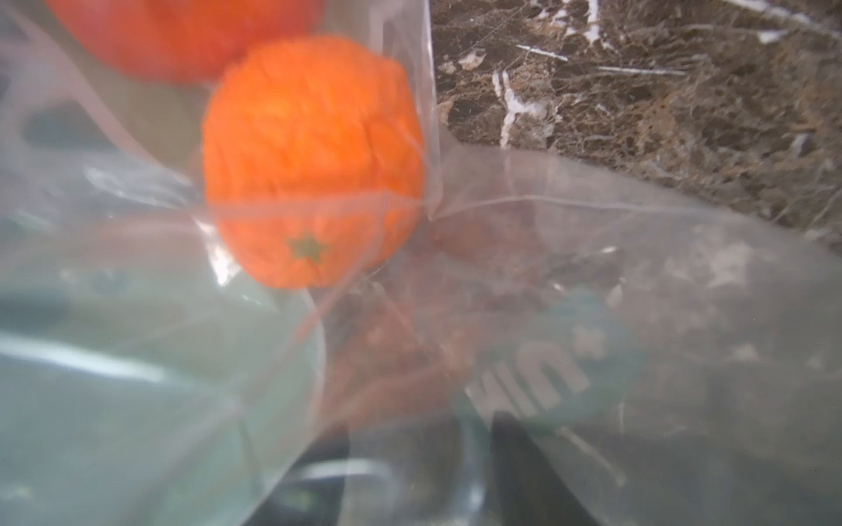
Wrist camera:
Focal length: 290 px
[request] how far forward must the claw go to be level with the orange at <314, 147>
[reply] Something like 2.8 cm.
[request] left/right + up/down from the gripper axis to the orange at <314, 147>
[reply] It's 3.2 cm to the left and 7.7 cm up.
